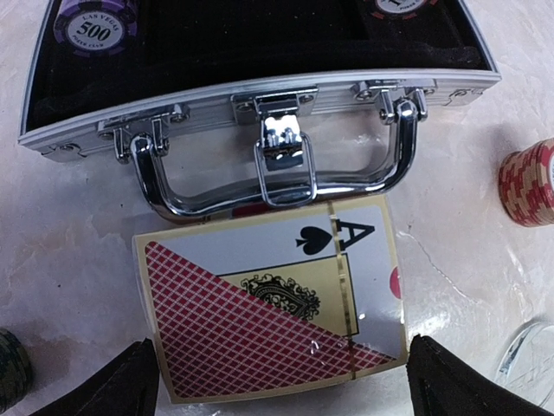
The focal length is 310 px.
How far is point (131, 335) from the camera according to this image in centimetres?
11.3

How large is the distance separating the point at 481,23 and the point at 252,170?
7.06 inches

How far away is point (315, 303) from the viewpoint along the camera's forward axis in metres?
0.098

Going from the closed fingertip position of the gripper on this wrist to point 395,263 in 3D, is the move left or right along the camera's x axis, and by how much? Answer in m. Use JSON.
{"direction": "right", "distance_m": 0.040}

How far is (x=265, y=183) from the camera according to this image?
10.8 centimetres

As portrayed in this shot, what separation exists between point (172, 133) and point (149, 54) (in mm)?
39

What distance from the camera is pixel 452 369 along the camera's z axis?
6.6 centimetres

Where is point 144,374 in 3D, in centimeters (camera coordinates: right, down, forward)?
(-4.4, 5.4, 8.3)

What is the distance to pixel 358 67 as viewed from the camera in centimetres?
9.8

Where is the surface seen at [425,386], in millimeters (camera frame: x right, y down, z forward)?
(48, 58, 80)

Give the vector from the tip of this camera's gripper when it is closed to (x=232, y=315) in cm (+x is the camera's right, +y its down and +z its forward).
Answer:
(-1.6, -1.6, 0.2)

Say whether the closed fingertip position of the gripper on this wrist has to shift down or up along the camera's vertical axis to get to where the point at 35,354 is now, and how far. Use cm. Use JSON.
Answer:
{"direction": "down", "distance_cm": 2.3}

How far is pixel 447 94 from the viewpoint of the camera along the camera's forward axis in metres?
0.118

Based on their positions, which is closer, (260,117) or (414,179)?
(260,117)

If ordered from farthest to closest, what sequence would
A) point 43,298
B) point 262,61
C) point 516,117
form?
point 516,117
point 43,298
point 262,61

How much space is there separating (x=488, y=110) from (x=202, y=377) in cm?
18.5

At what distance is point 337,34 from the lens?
12.9cm

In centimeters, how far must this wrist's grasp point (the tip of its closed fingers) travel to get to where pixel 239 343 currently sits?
1.5

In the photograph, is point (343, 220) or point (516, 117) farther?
point (516, 117)

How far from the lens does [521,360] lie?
0.116 m

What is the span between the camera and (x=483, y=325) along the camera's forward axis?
0.392 feet

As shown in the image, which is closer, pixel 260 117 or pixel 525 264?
pixel 260 117

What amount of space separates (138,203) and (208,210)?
0.035m

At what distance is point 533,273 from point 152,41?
0.227m

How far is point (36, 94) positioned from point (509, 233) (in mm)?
229

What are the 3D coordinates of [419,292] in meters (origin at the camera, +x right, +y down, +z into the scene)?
(0.062, 0.037, 0.121)

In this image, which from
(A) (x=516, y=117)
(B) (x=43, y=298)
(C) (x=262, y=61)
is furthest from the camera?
(A) (x=516, y=117)
